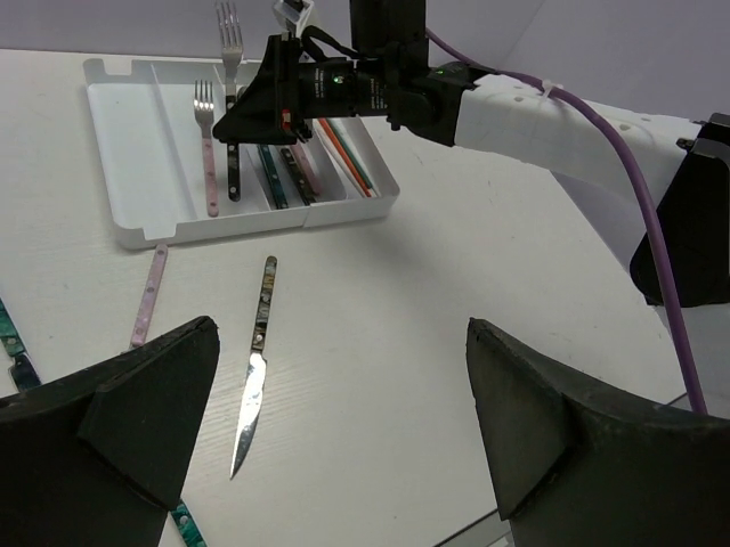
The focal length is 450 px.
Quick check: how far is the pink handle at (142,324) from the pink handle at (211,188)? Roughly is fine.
19 cm
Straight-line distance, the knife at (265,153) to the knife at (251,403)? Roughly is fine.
33 cm
